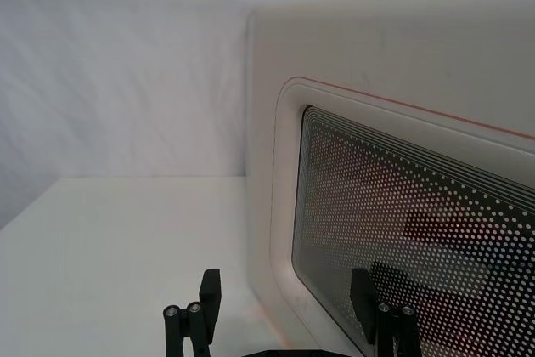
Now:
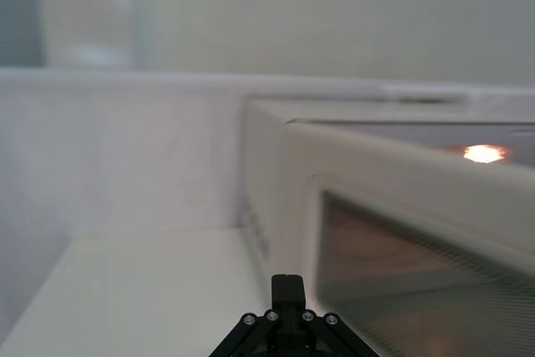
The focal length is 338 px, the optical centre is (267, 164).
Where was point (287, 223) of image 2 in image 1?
[259, 158]
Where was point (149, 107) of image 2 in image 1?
[132, 24]
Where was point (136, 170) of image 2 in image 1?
[121, 102]
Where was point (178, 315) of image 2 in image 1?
[140, 270]
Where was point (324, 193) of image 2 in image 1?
[306, 108]
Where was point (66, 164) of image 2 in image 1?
[42, 91]
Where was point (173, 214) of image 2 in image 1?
[167, 157]
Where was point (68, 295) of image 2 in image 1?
[27, 236]
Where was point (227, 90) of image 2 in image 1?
[226, 4]
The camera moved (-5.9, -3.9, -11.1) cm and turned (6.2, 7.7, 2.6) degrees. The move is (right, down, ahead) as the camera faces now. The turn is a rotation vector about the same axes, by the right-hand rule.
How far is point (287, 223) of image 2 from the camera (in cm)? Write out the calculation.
In image 1: (259, 158)
Lens distortion: small
Without the rotation = (259, 158) rotated by (-6.2, -7.7, -2.6) degrees = (214, 196)
Disparity in x = 214 - 287 = -73 px
Pixels from centre = 214 - 267 = -53 px
Depth = (focal length * move right - pixels from centre * move ahead) / disparity = (338 * (-5.9) - (-53) * (-11.1)) / (-73) = (-1994.2 - 588.3) / (-73) = -2582.5 / (-73) = 35.4 cm
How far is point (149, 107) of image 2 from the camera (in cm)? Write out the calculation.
In image 1: (132, 24)
Lens distortion: small
Without the rotation = (132, 24) rotated by (-6.2, -7.7, -2.6) degrees = (77, 65)
Disparity in x = 77 - 149 = -72 px
Pixels from centre = 77 - 267 = -190 px
Depth = (focal length * move right - pixels from centre * move ahead) / disparity = (338 * (-5.9) - (-190) * (-11.1)) / (-72) = (-1994.2 - 2109) / (-72) = -4103.2 / (-72) = 57.0 cm
